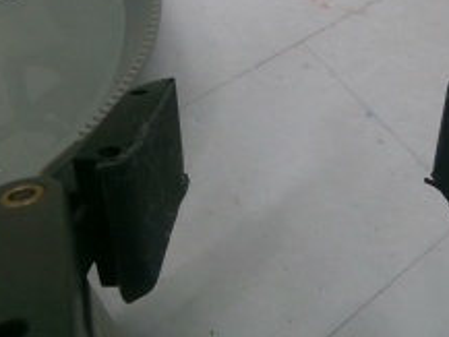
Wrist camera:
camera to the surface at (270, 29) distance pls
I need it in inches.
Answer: That's 7.2 in.
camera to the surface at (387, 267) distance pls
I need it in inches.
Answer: That's 5.4 in.
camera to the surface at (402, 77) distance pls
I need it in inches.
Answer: That's 6.7 in.
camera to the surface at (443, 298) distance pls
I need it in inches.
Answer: That's 5.2 in.
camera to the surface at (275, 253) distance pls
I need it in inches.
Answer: That's 5.6 in.
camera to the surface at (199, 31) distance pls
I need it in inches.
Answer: That's 7.3 in.
